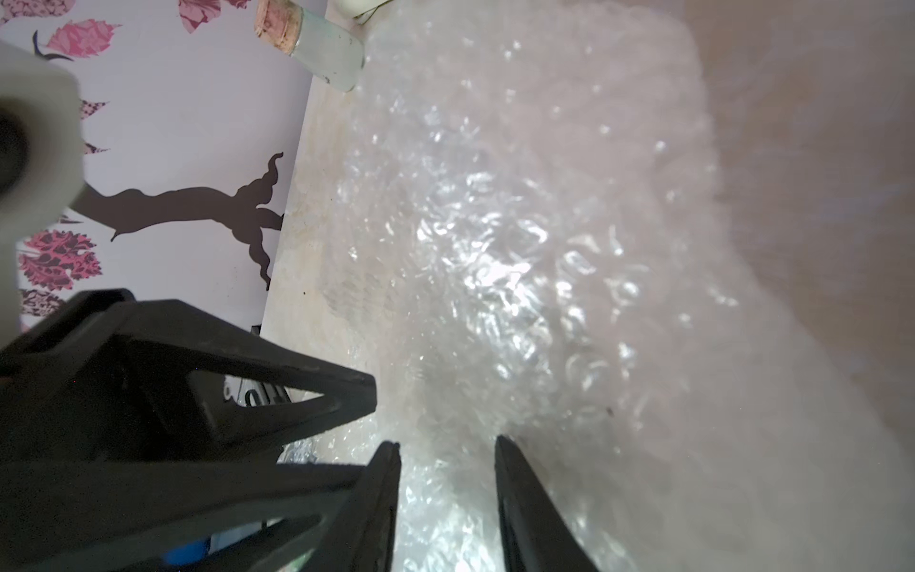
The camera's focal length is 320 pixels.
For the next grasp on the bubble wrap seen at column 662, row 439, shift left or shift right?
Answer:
right
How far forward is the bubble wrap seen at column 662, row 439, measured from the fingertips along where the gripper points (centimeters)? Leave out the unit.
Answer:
3.7
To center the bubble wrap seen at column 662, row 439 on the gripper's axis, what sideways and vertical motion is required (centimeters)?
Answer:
right: 9.6, down: 3.8
